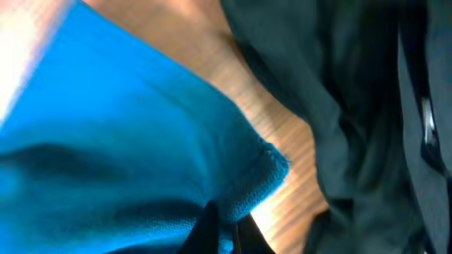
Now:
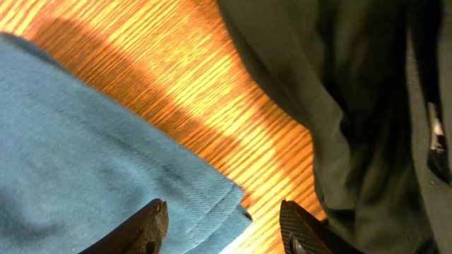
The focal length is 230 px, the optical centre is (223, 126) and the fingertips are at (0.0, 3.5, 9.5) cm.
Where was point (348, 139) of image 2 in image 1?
[346, 133]
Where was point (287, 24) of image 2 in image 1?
[287, 29]
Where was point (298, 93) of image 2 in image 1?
[298, 91]
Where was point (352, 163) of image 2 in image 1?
[350, 154]
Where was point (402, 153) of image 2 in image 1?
[395, 144]
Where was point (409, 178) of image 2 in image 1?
[401, 167]
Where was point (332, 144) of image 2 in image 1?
[331, 138]
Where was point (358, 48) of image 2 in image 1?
[354, 50]
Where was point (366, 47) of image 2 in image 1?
[361, 49]
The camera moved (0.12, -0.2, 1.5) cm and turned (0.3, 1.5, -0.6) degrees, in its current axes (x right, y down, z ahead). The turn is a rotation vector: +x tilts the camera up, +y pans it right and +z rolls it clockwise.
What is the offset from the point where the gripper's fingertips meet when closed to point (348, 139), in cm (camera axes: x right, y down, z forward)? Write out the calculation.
Match in image 1: (346, 133)
Lens distortion: small
Without the rotation = (346, 133) rotated by (-0.3, -1.5, 0.6) degrees = (338, 135)
Disparity in x = 338 - 348 = -10 px
Pixels from centre = 338 - 223 = 115 px
Depth = (focal length * move right - pixels from centre * move ahead) / disparity = (230 * 0.12 - 115 * 1.5) / (-10) = (27.6 - 172.5) / (-10) = -144.9 / (-10) = 14.5 cm
Right of the camera = (x - centre x) * depth / focal length = (348 - 223) * 14.5 / 230 = 7.9 cm
Down from the camera = (y - centre y) * depth / focal length = (139 - 126) * 14.5 / 230 = 0.8 cm
Offset = (right, down, depth) - fingertips = (7.9, 0.8, 14.5) - (0.0, 3.5, 9.5) = (7.9, -2.7, 5.0) cm
Would closing now pinch that exact spot? no
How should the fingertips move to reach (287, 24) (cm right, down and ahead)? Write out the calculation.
Match in image 1: (287, 29)
Lens distortion: small
Without the rotation = (287, 29) rotated by (-0.3, -1.5, 0.6) degrees = (281, 32)
Disparity in y = 32 - 24 = 8 px, too small to triangulate
Depth by eye: about 11.8 cm
Right of the camera = (x - centre x) * depth / focal length = (287 - 223) * 11.8 / 230 = 3.3 cm
Down from the camera = (y - centre y) * depth / focal length = (24 - 126) * 11.8 / 230 = -5.2 cm
Offset = (right, down, depth) - fingertips = (3.3, -5.2, 11.8) - (0.0, 3.5, 9.5) = (3.3, -8.7, 2.3) cm
Would closing now pinch that exact spot? no
